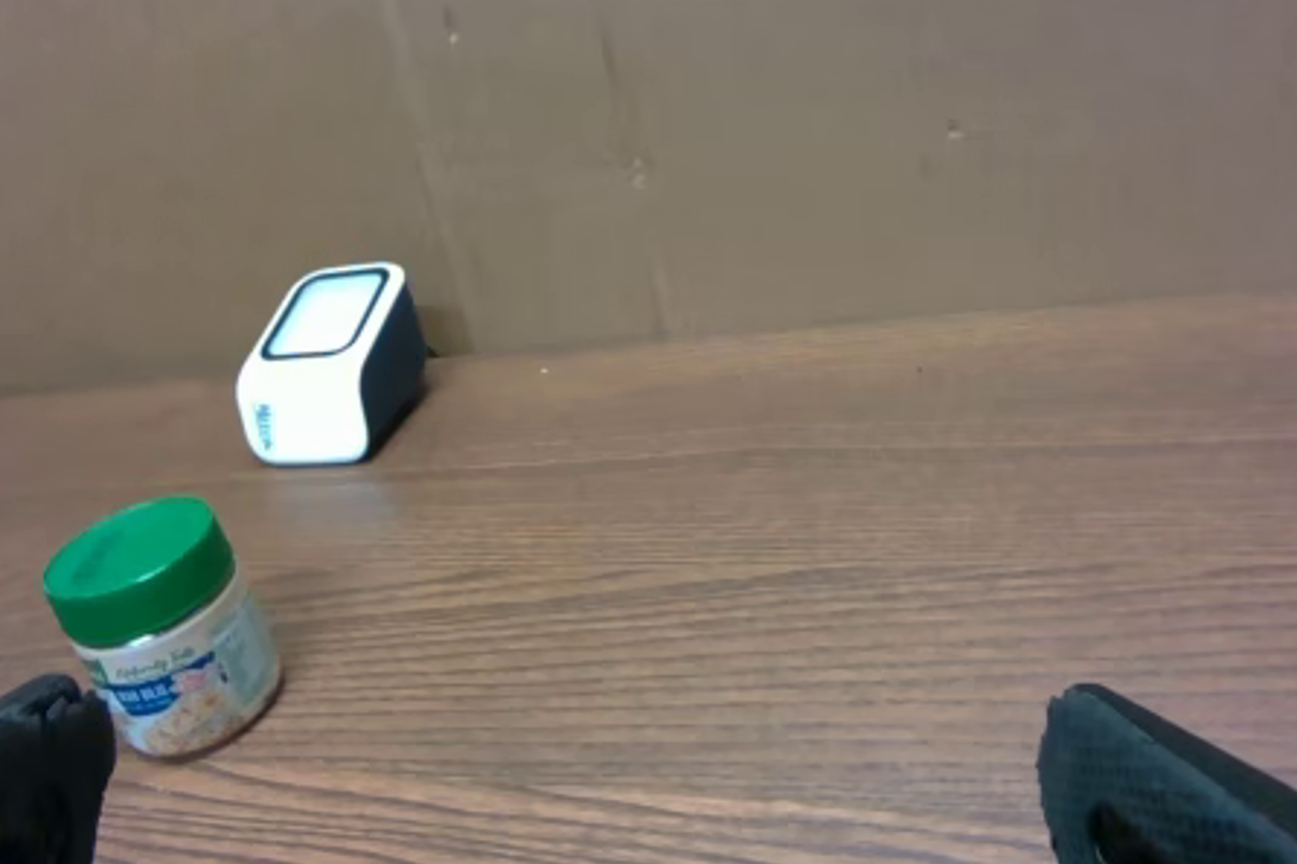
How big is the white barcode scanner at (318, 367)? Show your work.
Physical size ≈ 11.7 cm
Edges: (240, 377), (424, 354)
Size in the image = √((424 − 240)² + (377 − 354)²) = 185 px
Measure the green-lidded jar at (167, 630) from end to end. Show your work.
Physical size ≈ 10.0 cm
Edges: (110, 515), (222, 739)
Size in the image = √((222 − 110)² + (739 − 515)²) = 250 px
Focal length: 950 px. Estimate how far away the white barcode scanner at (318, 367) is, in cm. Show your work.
Distance from the camera = focal length × physical size ÷ size in the image = 950 × 11.7 ÷ 185 = 60.1 cm
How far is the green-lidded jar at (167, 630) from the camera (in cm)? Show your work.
Distance from the camera = focal length × physical size ÷ size in the image = 950 × 10.0 ÷ 250 = 38.0 cm
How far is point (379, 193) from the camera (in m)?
0.668
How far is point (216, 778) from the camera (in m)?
0.361
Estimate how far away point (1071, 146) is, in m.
0.534
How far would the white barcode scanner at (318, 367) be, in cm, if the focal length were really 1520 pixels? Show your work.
Distance from the camera = focal length × physical size ÷ size in the image = 1520 × 11.7 ÷ 185 = 96.1 cm
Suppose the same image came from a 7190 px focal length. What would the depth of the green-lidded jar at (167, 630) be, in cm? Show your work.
Distance from the camera = focal length × physical size ÷ size in the image = 7190 × 10.0 ÷ 250 = 287.6 cm
